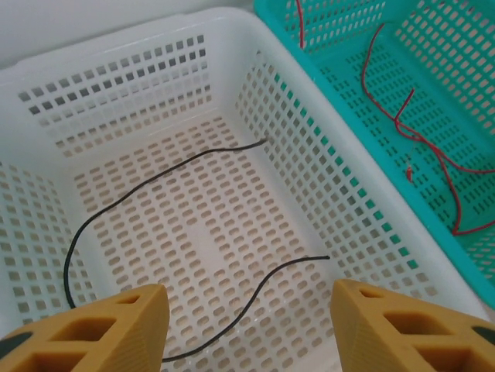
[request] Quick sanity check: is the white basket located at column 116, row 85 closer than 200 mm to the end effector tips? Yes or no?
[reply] No.
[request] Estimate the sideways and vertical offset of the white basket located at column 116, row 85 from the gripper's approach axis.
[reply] 120 mm left; 32 mm up.
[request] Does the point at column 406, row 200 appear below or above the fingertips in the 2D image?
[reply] Above.
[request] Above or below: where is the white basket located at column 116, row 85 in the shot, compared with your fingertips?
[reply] Above.
